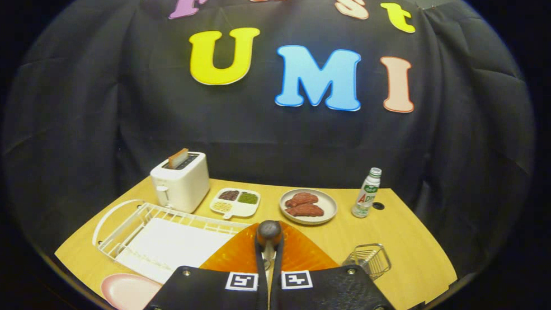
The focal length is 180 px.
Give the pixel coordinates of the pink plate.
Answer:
(128, 291)

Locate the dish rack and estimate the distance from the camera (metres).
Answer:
(153, 234), 0.383 metres

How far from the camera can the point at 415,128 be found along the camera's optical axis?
0.705 m

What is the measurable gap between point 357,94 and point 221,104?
0.586 metres

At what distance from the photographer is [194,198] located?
0.533 metres

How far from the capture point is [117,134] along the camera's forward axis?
2.445ft

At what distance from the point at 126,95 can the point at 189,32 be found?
0.510 metres

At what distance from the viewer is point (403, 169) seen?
0.778m

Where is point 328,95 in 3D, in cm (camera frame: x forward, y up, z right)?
(70.4, 28.2, 22.0)

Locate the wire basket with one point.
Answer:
(368,259)

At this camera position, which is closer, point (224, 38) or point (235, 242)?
point (235, 242)

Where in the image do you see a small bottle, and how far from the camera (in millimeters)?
(367, 193), 517 millimeters

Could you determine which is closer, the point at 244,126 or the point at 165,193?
the point at 165,193

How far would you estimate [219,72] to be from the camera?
0.686m

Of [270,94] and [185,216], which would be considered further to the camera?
[270,94]

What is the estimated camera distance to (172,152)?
79.2cm

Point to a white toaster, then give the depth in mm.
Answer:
(181, 182), 462 mm

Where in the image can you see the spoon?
(269, 234)

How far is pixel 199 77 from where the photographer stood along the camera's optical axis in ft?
2.269

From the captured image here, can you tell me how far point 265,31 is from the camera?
2.030ft

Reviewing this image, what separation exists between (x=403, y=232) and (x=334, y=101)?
0.632 meters

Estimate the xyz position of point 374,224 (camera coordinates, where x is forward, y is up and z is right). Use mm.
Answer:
(510, -268, 333)

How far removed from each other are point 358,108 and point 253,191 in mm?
601
